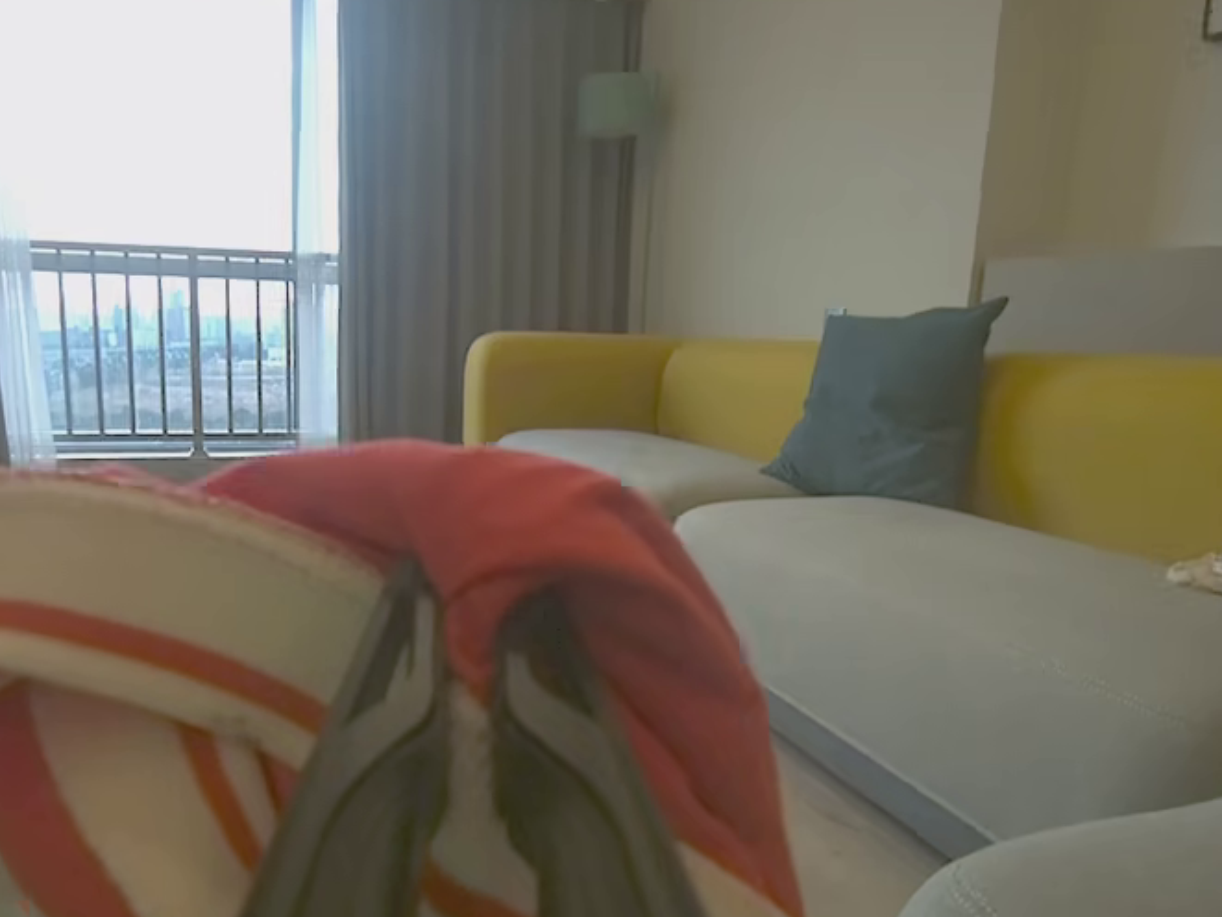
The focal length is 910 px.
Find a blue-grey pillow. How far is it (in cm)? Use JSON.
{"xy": [880, 398], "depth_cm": 184.1}
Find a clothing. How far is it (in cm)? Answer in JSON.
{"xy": [524, 537], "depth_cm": 9.6}
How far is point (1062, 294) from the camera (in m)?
1.884
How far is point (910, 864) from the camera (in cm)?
118.3
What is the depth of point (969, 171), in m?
2.176
